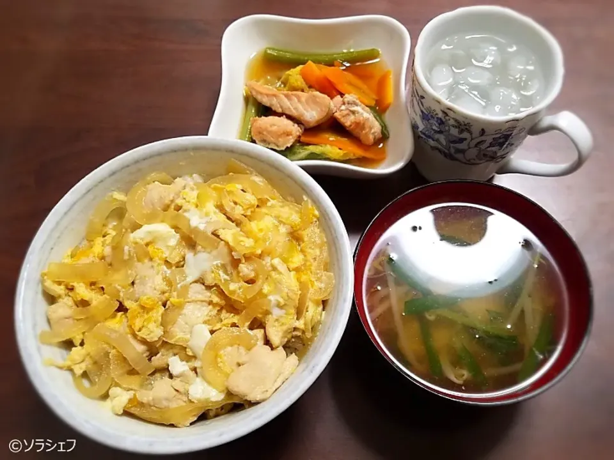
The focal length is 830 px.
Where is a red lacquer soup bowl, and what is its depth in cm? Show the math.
Position in the image: (436, 259)
Endpoints: (375, 219), (582, 347)
Size in the image = √((582 - 375)² + (347 - 219)²) = 243 px
Actual size ≈ 12.4 cm
Distance = focal length × actual size / size in the image = 830 × 12.4 / 243 = 42.4 cm
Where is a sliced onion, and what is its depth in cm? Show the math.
Position in the image: (177, 411)
Endpoints: (126, 411), (240, 400)
Size in the image = √((240 - 126)² + (411 - 400)²) = 115 px
Actual size ≈ 4.8 cm
Distance = focal length × actual size / size in the image = 830 × 4.8 / 115 = 34.6 cm
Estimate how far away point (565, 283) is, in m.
0.416
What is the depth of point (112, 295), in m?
0.368
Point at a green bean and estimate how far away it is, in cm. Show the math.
Position in the image: (320, 56)
Endpoints: (264, 56), (378, 56)
Size in the image = 378 - 264 = 114 px
Actual size ≈ 6.7 cm
Distance = focal length × actual size / size in the image = 830 × 6.7 / 114 = 48.8 cm
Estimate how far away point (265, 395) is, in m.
0.348
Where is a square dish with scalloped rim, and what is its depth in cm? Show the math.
Position in the image: (318, 41)
Endpoints: (222, 49), (404, 99)
Size in the image = √((404 - 222)² + (99 - 49)²) = 189 px
Actual size ≈ 11.0 cm
Distance = focal length × actual size / size in the image = 830 × 11.0 / 189 = 48.3 cm
